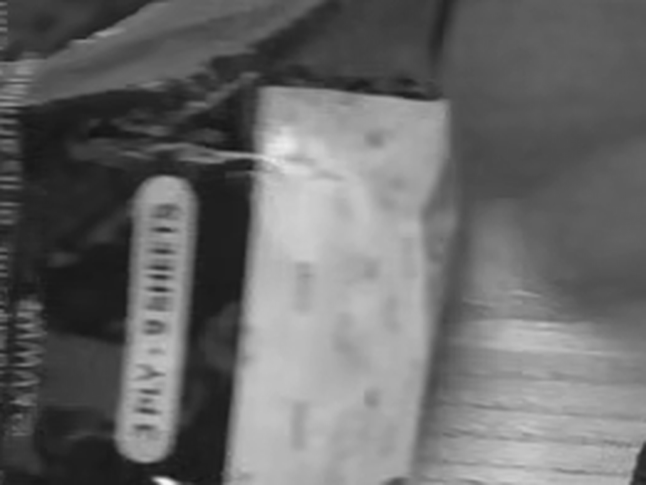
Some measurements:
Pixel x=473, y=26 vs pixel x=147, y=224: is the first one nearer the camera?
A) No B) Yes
A
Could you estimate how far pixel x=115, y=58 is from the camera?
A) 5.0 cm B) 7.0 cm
B
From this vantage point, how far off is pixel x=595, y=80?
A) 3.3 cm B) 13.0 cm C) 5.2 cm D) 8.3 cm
B
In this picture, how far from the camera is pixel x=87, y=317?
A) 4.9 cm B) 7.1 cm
B
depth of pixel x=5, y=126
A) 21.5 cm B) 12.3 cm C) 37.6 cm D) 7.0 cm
D
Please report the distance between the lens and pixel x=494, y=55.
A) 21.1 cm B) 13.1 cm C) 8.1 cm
B
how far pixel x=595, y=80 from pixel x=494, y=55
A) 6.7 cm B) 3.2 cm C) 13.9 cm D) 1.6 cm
D
